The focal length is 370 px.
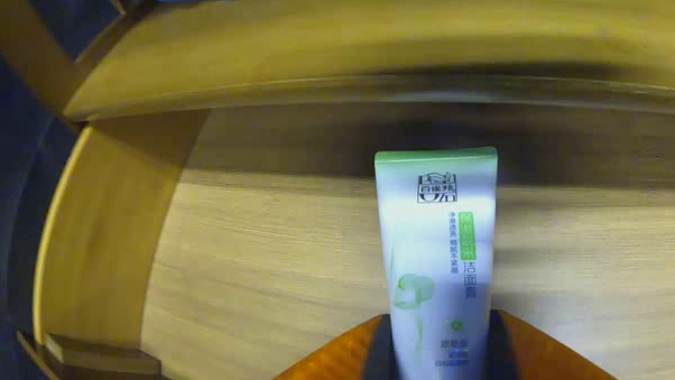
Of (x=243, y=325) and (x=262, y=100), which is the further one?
(x=243, y=325)

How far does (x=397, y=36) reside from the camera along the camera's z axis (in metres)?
0.130

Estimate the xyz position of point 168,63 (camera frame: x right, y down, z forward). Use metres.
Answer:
(-0.102, -0.078, 0.182)

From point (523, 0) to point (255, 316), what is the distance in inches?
10.32

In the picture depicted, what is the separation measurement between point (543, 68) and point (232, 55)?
135 mm

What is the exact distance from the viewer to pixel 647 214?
171mm

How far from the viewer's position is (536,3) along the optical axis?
0.118 m

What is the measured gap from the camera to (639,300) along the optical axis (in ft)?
0.494

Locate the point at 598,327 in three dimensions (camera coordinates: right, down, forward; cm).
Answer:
(13.9, 9.4, 15.5)

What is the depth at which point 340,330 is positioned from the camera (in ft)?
0.700

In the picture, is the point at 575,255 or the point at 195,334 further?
the point at 195,334

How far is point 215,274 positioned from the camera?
26.4 centimetres

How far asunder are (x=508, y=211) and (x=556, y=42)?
0.133 meters

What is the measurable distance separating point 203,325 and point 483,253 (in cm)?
22.9

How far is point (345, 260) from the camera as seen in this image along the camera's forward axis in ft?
0.767

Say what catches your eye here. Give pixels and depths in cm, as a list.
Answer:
- open drawer (251, 276): 25.3 cm
- tube (437, 287): 11.1 cm

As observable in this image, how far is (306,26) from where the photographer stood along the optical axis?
0.153 metres
